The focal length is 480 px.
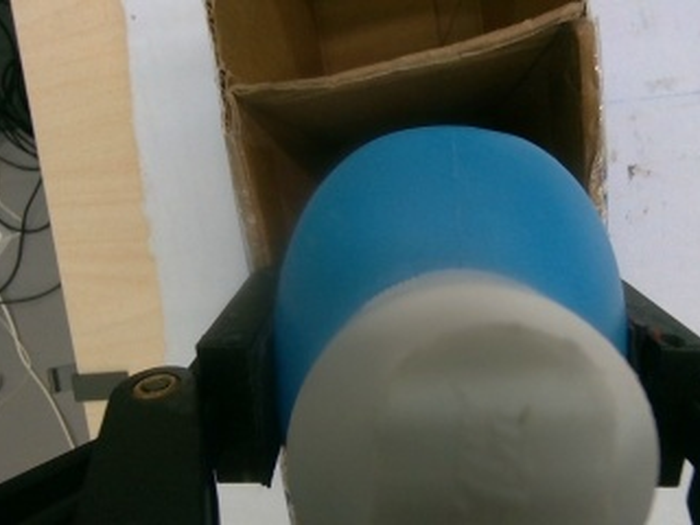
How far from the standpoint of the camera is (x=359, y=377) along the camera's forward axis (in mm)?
59

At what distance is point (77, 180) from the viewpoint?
0.333 m

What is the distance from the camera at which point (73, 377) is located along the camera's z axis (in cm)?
34.9

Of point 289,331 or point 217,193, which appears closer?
point 289,331

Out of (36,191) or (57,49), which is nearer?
(57,49)

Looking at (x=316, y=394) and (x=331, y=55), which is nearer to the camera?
(x=316, y=394)

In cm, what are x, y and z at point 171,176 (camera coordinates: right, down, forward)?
(-11.2, -5.5, 30.6)

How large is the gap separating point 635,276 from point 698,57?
12.9cm

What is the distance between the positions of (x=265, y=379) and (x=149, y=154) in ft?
0.881

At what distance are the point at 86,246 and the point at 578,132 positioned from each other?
0.325 meters

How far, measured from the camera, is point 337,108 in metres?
0.148

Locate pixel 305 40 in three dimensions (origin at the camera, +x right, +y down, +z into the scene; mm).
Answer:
(-22, -111, 238)

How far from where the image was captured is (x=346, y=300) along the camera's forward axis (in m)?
0.075

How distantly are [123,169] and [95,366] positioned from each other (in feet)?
0.461

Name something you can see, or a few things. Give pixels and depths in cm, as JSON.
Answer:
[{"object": "blue bulb", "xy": [445, 235], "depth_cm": 7.4}]

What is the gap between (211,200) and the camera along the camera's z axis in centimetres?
30.4

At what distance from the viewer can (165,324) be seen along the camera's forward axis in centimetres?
32.0

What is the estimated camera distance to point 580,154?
12.2 centimetres
